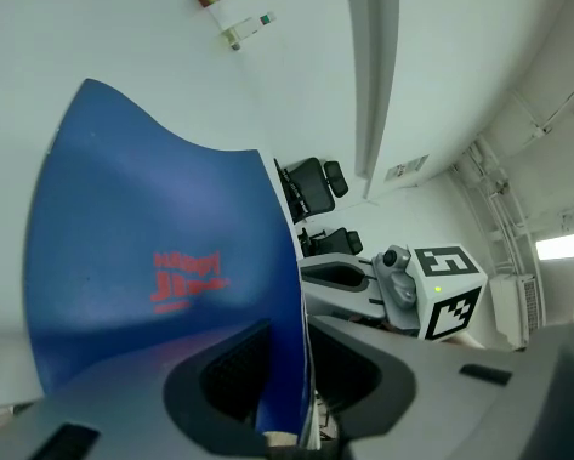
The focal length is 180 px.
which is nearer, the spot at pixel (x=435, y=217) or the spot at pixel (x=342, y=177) spot at pixel (x=342, y=177)
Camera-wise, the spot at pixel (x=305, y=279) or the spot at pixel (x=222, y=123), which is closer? spot at pixel (x=305, y=279)
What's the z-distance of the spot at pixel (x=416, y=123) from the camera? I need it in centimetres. 116.1
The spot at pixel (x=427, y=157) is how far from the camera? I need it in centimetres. 175.8
